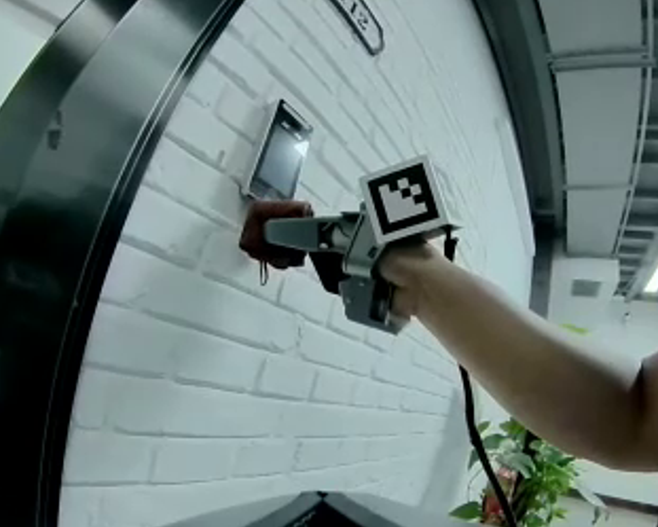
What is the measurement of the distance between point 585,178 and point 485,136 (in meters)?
1.616

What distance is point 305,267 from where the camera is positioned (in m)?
0.506

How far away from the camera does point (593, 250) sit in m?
3.142

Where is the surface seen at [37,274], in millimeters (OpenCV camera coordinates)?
(-228, -4, 202)

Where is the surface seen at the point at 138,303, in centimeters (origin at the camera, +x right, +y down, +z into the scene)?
(-19.8, 3.5, 30.3)

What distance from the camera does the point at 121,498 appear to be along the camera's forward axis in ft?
0.824

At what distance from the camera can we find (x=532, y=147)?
8.833ft

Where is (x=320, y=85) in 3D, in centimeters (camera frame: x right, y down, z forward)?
(-1.4, -31.1, 54.6)

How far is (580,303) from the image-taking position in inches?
134.38

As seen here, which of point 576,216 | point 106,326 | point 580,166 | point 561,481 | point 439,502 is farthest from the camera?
point 576,216

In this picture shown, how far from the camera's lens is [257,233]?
0.356 metres

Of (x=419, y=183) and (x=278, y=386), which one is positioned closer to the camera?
(x=419, y=183)

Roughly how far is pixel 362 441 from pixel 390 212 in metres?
0.562

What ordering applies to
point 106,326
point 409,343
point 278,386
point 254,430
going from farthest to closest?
point 409,343 → point 278,386 → point 254,430 → point 106,326

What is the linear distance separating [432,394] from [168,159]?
0.971 metres

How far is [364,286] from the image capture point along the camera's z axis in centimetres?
31.0

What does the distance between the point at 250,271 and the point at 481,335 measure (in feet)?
0.957

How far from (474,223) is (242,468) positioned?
1.269 m

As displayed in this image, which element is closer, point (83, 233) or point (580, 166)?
point (83, 233)

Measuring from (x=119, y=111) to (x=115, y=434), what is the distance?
0.319m

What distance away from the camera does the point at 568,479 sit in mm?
924

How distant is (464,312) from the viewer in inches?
11.04

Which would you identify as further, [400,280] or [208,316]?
[208,316]
